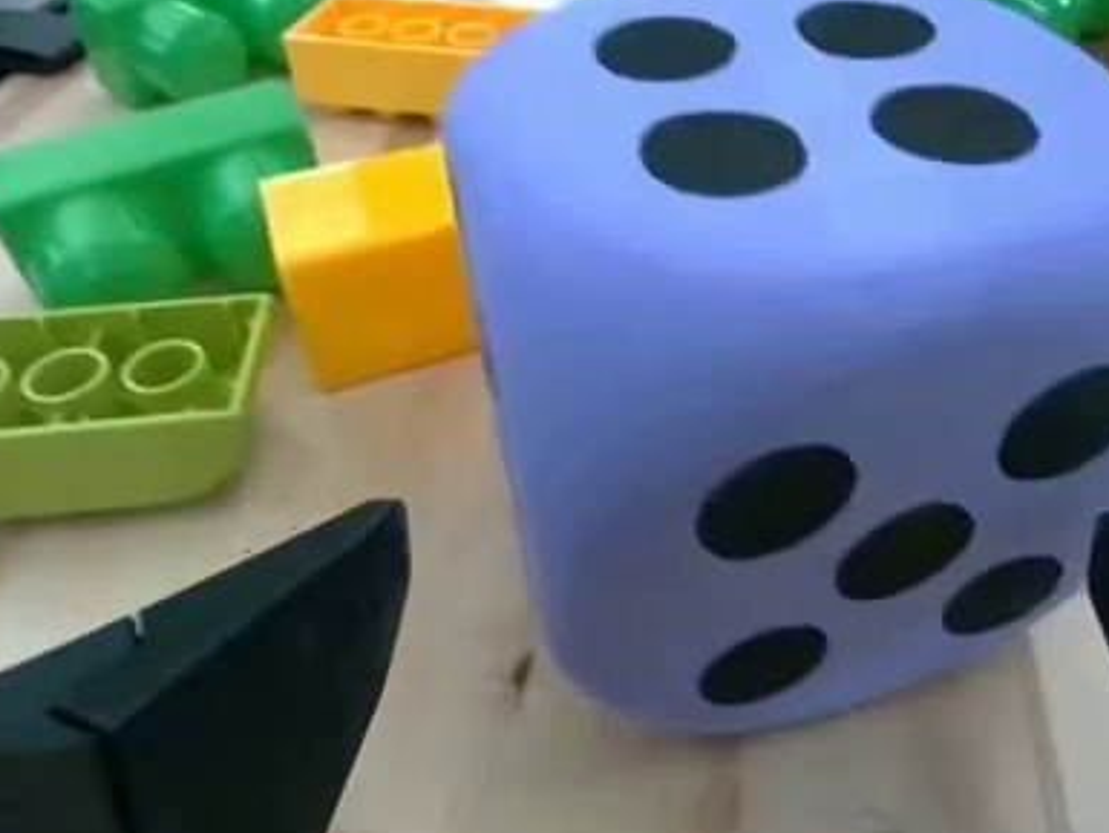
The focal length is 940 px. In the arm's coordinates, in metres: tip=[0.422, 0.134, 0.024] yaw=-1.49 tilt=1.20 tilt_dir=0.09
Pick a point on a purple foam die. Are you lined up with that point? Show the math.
Purple foam die: pixel (825, 321)
Spot straight below the gripper: (758, 544)
Error right in the picture ≈ 0.004 m
Error up in the picture ≈ -0.006 m (as if seen from straight overhead; perspective puts the point's pixel above the landing spot)
Picture right, in the arm's axes = (cos(yaw), sin(yaw)) = (cos(-1.49), sin(-1.49)) = (0.081, -0.997)
Picture up, in the arm's axes = (-sin(yaw), cos(yaw)) = (0.997, 0.081)
Move = error right × picture right + error up × picture up = 0.004 × (0.081, -0.997) + (-0.006) × (0.997, 0.081) = (-0.006, -0.004) m
Goal = tip + move = (0.422, 0.134) + (-0.006, -0.004) = (0.416, 0.130) m
Distance to move = √((-0.006)² + (-0.004)²) = 0.007 m
Lined up (within 0.02 m)? 0.007 < 0.02, so yes
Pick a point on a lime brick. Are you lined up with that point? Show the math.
Lime brick: pixel (33, 396)
Spot straight below the gripper: (758, 544)
Error right in the picture ≈ -0.114 m
Error up in the picture ≈ 0.041 m
Picture right, in the arm's axes = (cos(yaw), sin(yaw)) = (cos(-1.49), sin(-1.49)) = (0.081, -0.997)
Picture up, in the arm's axes = (-sin(yaw), cos(yaw)) = (0.997, 0.081)
Move = error right × picture right + error up × picture up = -0.114 × (0.081, -0.997) + 0.041 × (0.997, 0.081) = (0.032, 0.117) m
Goal = tip + move = (0.422, 0.134) + (0.032, 0.117) = (0.454, 0.251) m
Distance to move = √(0.032² + 0.117²) = 0.121 m
Lined up (within 0.02 m)? 0.121 ≥ 0.02, so no
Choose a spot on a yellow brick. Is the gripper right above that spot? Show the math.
Yellow brick: pixel (367, 252)
Spot straight below the gripper: (758, 544)
Error right in the picture ≈ -0.064 m
Error up in the picture ≈ 0.068 m
Picture right, in the arm's axes = (cos(yaw), sin(yaw)) = (cos(-1.49), sin(-1.49)) = (0.081, -0.997)
Picture up, in the arm's axes = (-sin(yaw), cos(yaw)) = (0.997, 0.081)
Move = error right × picture right + error up × picture up = -0.064 × (0.081, -0.997) + 0.068 × (0.997, 0.081) = (0.063, 0.069) m
Goal = tip + move = (0.422, 0.134) + (0.063, 0.069) = (0.485, 0.203) m
Distance to move = √(0.063² + 0.069²) = 0.093 m
Lined up (within 0.02 m)? 0.093 ≥ 0.02, so no
